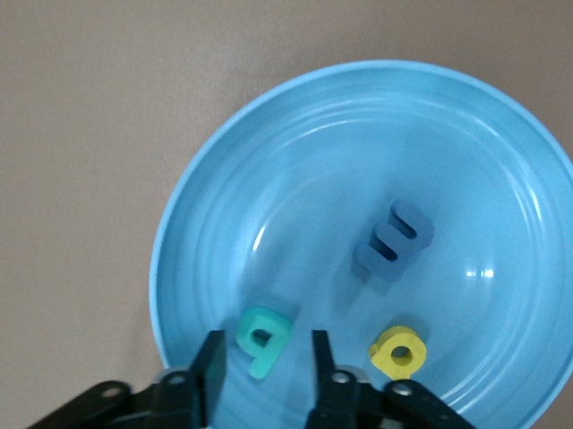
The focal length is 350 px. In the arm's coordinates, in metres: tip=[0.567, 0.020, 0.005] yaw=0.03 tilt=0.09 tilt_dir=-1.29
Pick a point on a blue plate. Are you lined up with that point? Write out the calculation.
Blue plate: pixel (295, 162)
Spot straight below the gripper: (267, 346)
Gap right in the image ≈ 0.016 m
Gap up in the image ≈ 0.088 m
Image right, in the arm's axes = (cos(yaw), sin(yaw)) = (cos(0.03), sin(0.03)) = (1.000, 0.030)
Image up, in the arm's axes = (-sin(yaw), cos(yaw)) = (-0.030, 1.000)
Move = gap right · image right + gap up · image up = 0.016 · (1.000, 0.030) + 0.088 · (-0.030, 1.000) = (0.013, 0.088) m
Target = tip + move = (0.567, 0.020) + (0.013, 0.088) = (0.580, 0.108) m
Distance to move = √(0.013² + 0.088²) = 0.089 m
Lined up (within 0.02 m)? 0.089 ≥ 0.02, so no
